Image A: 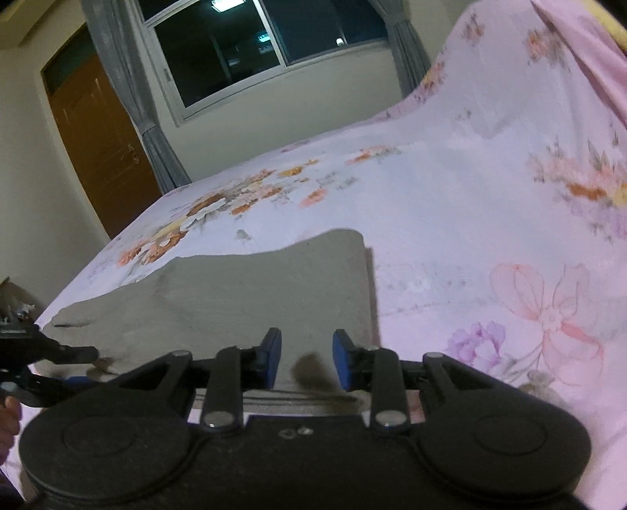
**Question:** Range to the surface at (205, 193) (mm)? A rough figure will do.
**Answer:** 961mm

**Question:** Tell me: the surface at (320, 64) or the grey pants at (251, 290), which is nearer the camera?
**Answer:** The grey pants at (251, 290)

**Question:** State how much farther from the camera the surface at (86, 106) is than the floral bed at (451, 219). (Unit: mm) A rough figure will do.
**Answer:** 1379mm

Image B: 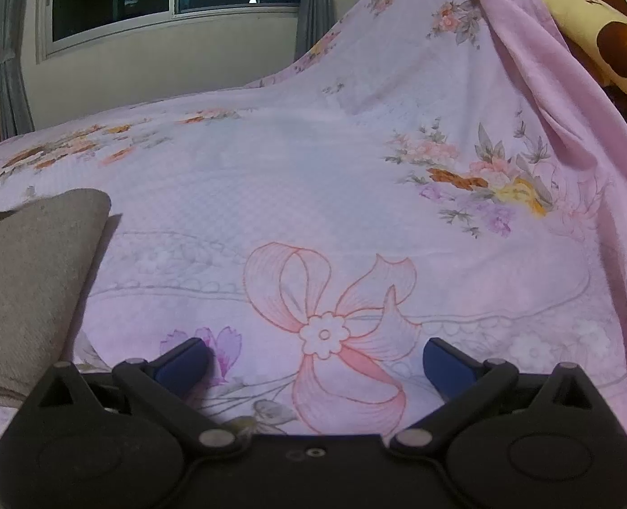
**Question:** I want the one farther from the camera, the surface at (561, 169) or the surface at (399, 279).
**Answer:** The surface at (561, 169)

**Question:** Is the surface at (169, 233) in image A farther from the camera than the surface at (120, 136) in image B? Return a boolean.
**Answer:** True

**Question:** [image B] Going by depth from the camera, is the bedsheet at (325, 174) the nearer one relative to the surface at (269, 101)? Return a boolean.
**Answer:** True

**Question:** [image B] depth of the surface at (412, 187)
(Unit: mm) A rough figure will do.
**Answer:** 288mm

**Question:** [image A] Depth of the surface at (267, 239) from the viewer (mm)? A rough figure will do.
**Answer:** 420mm

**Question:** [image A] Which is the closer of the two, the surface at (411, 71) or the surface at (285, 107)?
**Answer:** The surface at (411, 71)

